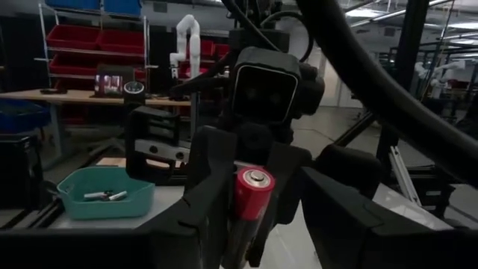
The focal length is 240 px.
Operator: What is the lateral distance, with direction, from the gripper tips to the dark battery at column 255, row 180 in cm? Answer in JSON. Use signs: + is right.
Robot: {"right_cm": -0.5}
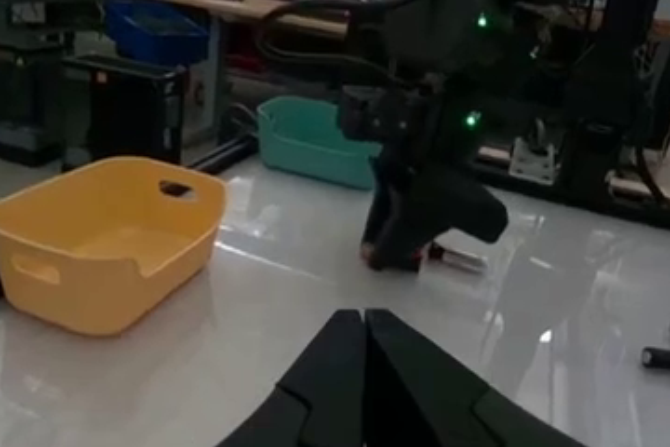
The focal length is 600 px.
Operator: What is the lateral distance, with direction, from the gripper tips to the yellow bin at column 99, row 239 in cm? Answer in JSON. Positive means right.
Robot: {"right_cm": -16.2}
